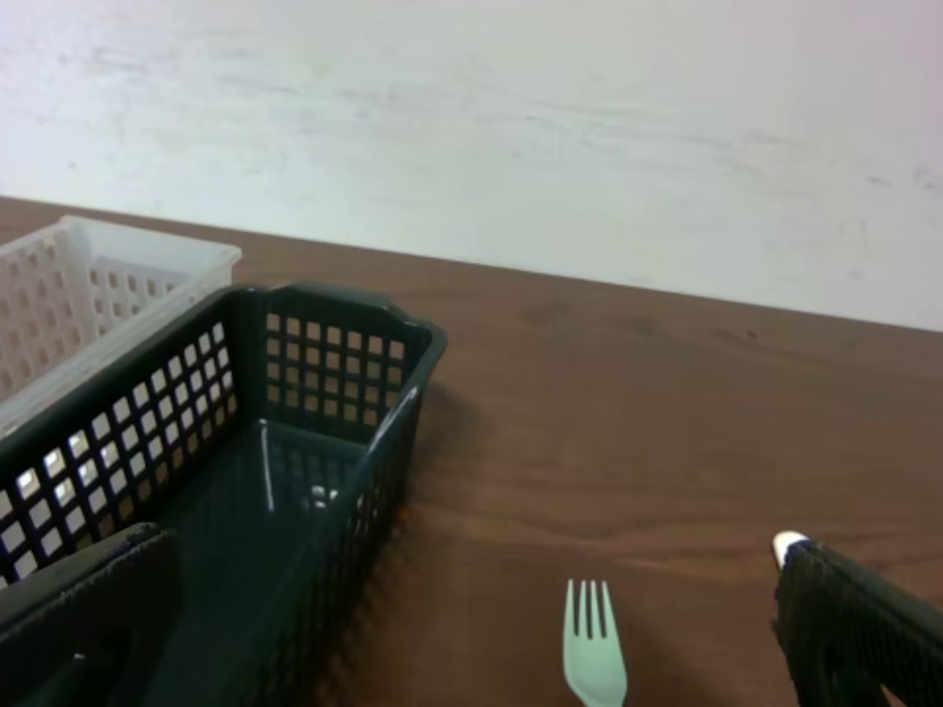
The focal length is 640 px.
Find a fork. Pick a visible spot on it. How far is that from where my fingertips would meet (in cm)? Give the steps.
Where the fingertips would meet: at (472, 584), depth ≈ 9.5 cm
Fork: at (594, 645), depth ≈ 27.6 cm
Forward = object depth - fingertip depth = 27.6 - 9.5 = 18.1 cm
Right of the fingertips ≈ 5.3 cm
Down from the fingertips ≈ 9.3 cm
Total distance = sqrt(forward^2 + right^2 + down^2) = sqrt(18.1^2 + 5.3^2 + 9.3^2) = 21.0 cm
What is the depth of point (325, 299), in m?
0.33
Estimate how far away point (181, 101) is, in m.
0.55
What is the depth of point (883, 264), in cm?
55.2
